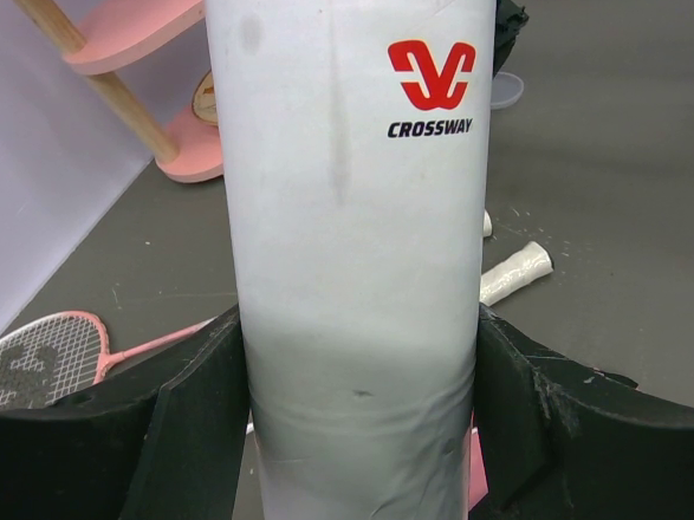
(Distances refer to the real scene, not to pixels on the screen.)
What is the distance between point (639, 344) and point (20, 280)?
71.0 centimetres

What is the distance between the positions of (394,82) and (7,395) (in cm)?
60.2

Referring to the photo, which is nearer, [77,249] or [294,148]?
[294,148]

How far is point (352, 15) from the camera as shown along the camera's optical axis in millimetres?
77

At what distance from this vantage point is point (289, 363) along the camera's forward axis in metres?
0.100

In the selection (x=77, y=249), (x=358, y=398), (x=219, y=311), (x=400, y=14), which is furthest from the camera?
(x=77, y=249)

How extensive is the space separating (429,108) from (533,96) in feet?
1.625

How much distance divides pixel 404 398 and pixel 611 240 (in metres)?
0.361

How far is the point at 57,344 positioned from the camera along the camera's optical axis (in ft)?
1.748

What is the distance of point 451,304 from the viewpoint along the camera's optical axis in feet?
0.327

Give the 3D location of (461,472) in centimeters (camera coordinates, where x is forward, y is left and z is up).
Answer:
(11.9, -3.0, -5.5)

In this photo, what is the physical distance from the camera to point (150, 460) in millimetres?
73

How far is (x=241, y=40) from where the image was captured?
84 mm

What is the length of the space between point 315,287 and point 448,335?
0.032 metres

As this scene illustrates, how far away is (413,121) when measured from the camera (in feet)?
0.276

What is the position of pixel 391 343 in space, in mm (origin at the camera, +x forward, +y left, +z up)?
(96, -9, -17)

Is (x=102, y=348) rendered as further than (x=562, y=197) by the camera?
Yes

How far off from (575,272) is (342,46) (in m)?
0.363

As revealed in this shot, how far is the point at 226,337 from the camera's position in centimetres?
11.4

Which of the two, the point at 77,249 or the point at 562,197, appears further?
the point at 77,249

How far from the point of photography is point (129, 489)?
67mm

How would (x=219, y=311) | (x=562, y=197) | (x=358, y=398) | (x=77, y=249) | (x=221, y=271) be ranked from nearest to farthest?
(x=358, y=398)
(x=562, y=197)
(x=219, y=311)
(x=221, y=271)
(x=77, y=249)

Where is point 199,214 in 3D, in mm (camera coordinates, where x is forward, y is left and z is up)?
(588, 187, 58)
